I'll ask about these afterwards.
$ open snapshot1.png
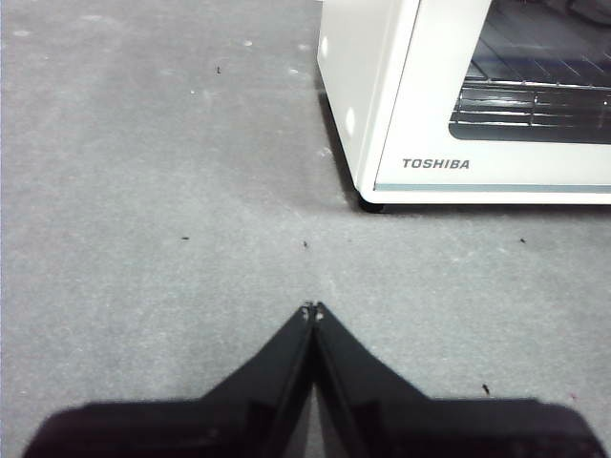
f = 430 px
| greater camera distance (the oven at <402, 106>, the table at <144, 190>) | the table |
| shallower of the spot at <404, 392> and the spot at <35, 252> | the spot at <404, 392> |
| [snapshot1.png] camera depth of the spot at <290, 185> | 308 mm |
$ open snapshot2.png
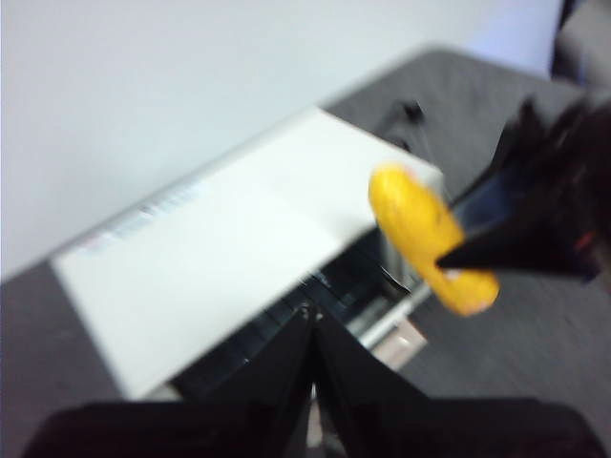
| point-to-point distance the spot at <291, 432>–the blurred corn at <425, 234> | 217 mm |
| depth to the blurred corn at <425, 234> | 287 mm |
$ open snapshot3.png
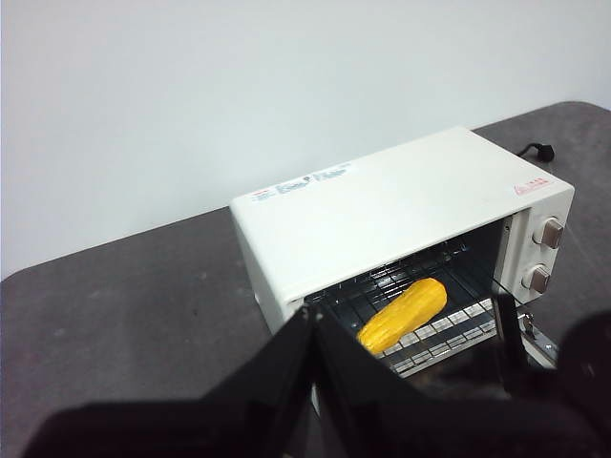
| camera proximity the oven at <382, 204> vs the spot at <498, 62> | the oven at <382, 204> |
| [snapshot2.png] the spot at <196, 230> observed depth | 448 mm |
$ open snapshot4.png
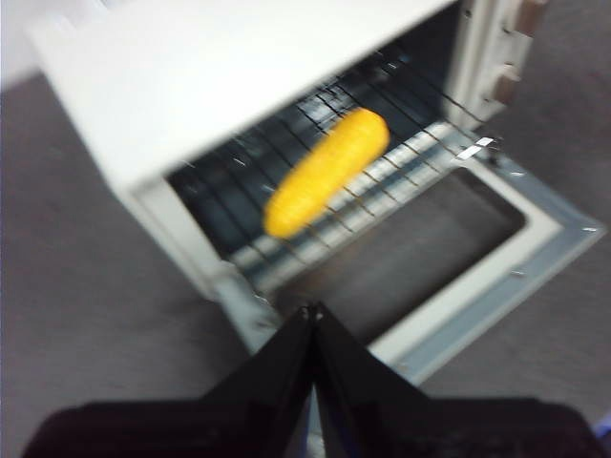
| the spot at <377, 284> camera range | 410 mm |
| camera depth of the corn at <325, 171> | 341 mm |
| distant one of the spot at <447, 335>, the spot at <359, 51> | the spot at <447, 335> |
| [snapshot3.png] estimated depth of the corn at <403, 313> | 483 mm |
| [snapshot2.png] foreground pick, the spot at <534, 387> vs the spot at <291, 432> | the spot at <291, 432> |
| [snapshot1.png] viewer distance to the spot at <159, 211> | 274 mm |
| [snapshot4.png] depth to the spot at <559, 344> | 357 mm |
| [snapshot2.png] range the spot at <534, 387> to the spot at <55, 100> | 732 mm |
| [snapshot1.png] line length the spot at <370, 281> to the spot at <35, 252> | 187 mm |
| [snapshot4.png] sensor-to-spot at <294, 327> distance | 110 mm |
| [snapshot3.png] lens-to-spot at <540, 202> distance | 475 mm |
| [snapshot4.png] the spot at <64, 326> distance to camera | 438 mm |
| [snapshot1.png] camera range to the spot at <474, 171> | 253 mm |
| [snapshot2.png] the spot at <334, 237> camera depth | 412 mm |
